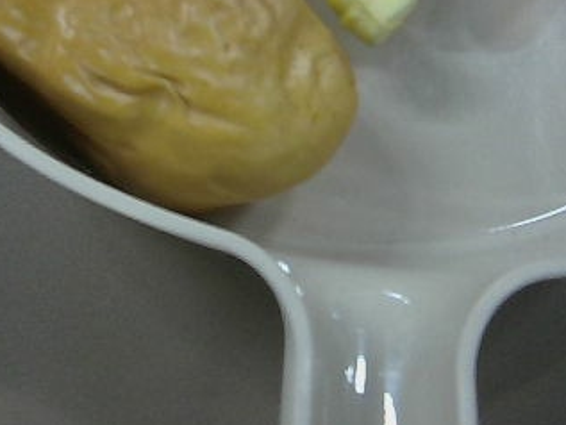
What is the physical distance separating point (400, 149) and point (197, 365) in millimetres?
74

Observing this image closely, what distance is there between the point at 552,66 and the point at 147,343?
0.125m

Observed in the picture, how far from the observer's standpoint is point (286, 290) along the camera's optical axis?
0.136m

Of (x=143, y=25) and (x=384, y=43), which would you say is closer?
(x=143, y=25)

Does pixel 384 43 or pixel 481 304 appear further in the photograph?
pixel 384 43

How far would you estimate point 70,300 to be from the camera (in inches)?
7.91

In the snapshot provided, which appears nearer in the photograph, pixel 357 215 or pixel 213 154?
pixel 213 154

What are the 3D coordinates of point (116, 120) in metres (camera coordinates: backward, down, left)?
(-0.158, -0.018, 0.032)

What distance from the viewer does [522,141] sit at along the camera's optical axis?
0.214m

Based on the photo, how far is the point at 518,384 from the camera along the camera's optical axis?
206 mm

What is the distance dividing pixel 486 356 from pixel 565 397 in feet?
0.068

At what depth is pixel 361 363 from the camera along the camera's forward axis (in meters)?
0.145

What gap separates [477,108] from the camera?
21.5 cm

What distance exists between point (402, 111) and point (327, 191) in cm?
2.9

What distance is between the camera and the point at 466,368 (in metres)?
0.135

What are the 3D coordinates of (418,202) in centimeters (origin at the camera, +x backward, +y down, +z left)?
(-20.9, -0.3, -3.4)

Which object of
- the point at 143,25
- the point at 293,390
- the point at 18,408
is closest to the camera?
the point at 293,390

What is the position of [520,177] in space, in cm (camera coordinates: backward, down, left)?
(-21.2, -0.9, -5.9)

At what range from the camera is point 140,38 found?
156mm

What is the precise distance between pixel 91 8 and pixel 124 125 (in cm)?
2.3

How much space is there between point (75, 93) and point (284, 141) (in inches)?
1.64

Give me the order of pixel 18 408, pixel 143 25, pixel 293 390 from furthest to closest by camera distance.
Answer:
pixel 18 408 > pixel 143 25 > pixel 293 390

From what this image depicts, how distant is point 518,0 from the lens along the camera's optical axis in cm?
22.1
